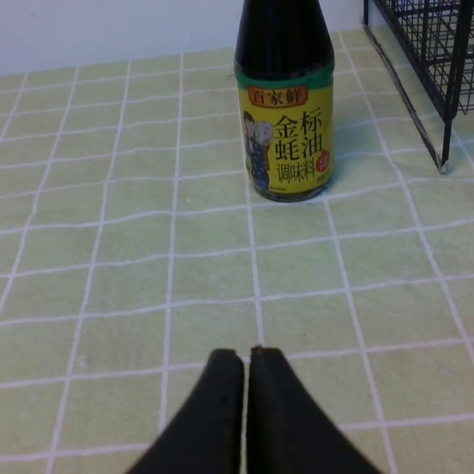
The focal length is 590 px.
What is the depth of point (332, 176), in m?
0.384
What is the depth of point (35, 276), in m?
0.348
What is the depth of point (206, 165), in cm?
41.3
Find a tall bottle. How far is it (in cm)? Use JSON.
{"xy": [284, 43], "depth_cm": 30.7}
